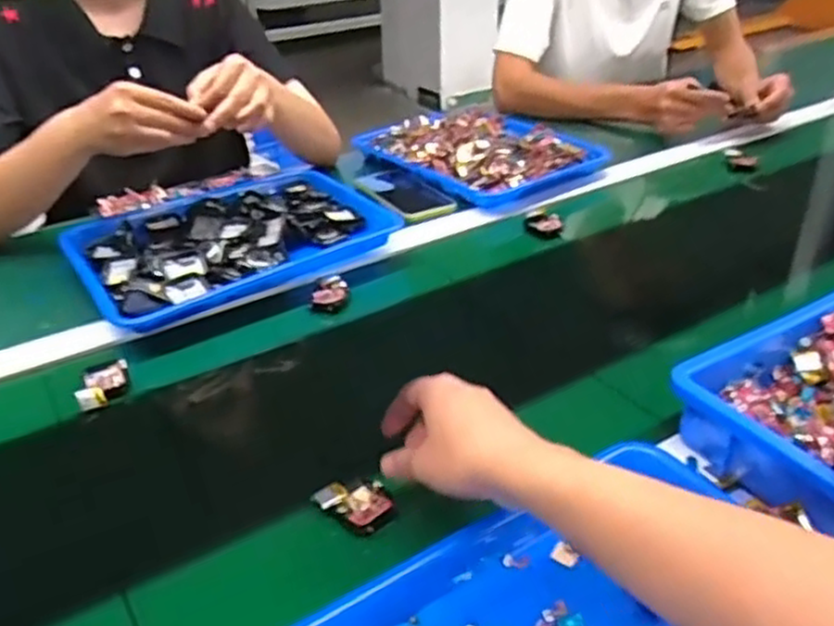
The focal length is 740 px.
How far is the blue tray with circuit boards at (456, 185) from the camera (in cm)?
107.7
